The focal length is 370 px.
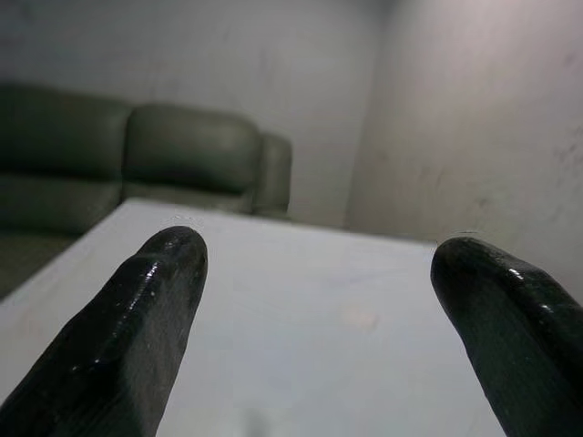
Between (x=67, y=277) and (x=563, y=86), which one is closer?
(x=67, y=277)

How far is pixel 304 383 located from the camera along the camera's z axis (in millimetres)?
329

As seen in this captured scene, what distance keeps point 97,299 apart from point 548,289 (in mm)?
83

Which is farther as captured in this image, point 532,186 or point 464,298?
point 532,186

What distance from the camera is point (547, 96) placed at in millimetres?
829

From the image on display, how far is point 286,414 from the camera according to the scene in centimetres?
28.9

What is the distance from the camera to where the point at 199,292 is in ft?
0.32

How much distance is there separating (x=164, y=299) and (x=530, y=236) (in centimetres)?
93.9

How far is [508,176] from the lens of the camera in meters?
0.89

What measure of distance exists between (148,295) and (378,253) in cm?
76.8

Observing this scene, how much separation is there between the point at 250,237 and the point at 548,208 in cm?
64.8

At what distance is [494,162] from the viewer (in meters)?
0.94

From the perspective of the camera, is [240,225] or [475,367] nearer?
[475,367]

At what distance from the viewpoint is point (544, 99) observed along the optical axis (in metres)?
0.84

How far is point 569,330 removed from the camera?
0.199 feet

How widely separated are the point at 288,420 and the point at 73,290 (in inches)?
10.71

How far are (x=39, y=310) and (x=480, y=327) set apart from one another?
1.315ft

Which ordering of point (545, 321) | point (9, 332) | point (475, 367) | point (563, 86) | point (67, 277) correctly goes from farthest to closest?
point (563, 86), point (67, 277), point (9, 332), point (475, 367), point (545, 321)

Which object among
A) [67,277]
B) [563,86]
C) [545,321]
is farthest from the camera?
[563,86]

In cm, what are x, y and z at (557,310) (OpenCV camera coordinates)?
(4.5, 1.6, 6.4)

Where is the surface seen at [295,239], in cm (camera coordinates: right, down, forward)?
(-0.2, 5.1, 81.2)

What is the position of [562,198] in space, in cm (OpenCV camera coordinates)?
(56.4, -3.7, 78.3)

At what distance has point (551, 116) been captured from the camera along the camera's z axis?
0.82 meters
